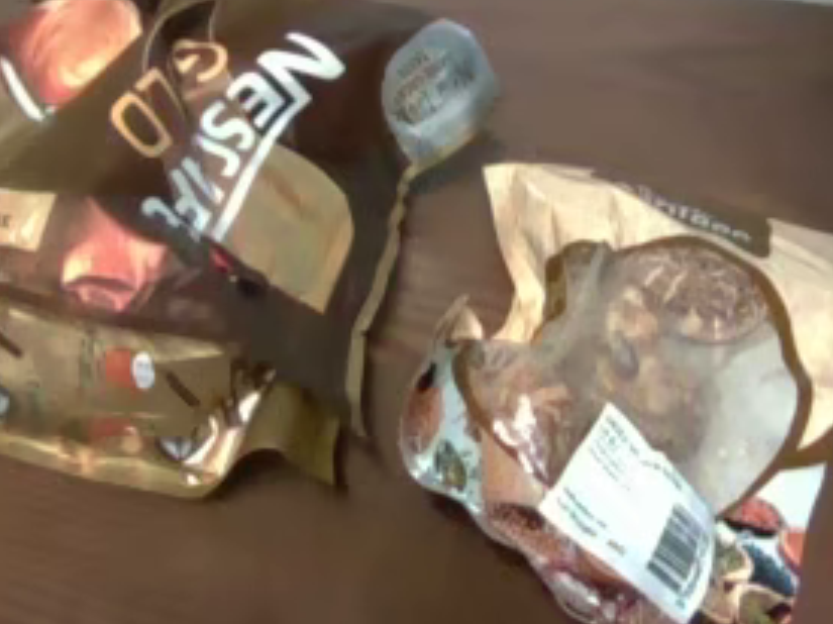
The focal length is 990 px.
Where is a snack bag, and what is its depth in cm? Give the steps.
Pixel: (616, 425)
Opposite edges: (414, 388), (816, 491)
Size in the image = sqrt((816 - 414)**2 + (491 - 388)**2) = 415 px
Real size ~ 12.7 cm
Distance from the camera = focal length * real size / size in the image = 990 * 12.7 / 415 = 30.3 cm
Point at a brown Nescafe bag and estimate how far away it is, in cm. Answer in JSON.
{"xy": [56, 265], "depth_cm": 27.0}
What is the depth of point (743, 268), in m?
0.335
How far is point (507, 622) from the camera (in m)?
0.265
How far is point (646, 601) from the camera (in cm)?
25.3
